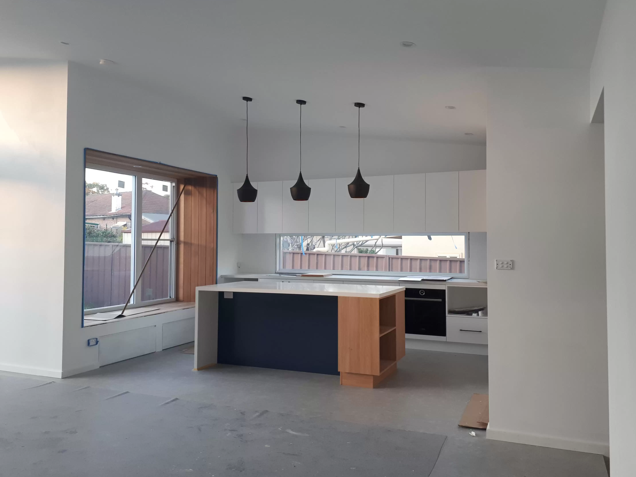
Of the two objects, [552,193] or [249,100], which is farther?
[249,100]

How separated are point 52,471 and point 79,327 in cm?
237

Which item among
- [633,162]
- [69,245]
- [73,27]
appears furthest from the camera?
[69,245]

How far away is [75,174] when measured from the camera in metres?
4.97

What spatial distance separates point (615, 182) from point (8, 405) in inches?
176

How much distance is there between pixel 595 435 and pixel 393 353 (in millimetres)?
2154

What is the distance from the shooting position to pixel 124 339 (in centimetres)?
558

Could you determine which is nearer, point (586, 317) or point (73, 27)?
point (586, 317)

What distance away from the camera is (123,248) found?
20.8ft

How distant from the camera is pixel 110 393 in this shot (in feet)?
14.2

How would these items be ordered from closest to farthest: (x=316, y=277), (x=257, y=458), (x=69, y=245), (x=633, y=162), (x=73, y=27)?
(x=633, y=162)
(x=257, y=458)
(x=73, y=27)
(x=69, y=245)
(x=316, y=277)

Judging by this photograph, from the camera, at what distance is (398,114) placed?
5394mm

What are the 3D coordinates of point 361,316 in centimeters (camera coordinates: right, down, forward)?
(40, 72, 460)

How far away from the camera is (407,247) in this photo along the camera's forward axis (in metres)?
7.00

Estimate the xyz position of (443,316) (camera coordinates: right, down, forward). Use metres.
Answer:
(1.52, 0.94, 6.03)

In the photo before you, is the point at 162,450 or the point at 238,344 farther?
the point at 238,344

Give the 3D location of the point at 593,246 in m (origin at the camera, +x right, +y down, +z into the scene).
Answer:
(1.76, 0.05, 3.18)

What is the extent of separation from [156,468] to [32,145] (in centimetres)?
370

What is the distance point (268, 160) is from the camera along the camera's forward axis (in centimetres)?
759

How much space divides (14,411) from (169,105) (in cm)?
384

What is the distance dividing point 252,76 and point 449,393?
11.2ft

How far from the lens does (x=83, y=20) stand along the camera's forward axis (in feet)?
12.4

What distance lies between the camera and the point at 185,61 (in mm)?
4537
